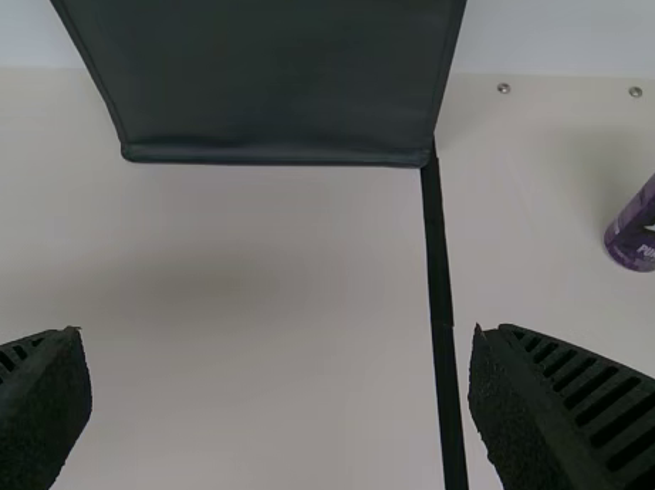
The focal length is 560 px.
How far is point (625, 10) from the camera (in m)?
0.527
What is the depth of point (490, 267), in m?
0.493
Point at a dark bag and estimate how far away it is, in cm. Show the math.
Position in the image: (222, 64)
Edge pixels: (88, 66), (449, 66)
Size in pixels = 449 - 88 = 361 px
Real size ≈ 28.7 cm
Distance from the camera = focal length · real size / size in pixels = 560 · 28.7 / 361 = 44.5 cm
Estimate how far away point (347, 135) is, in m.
0.514
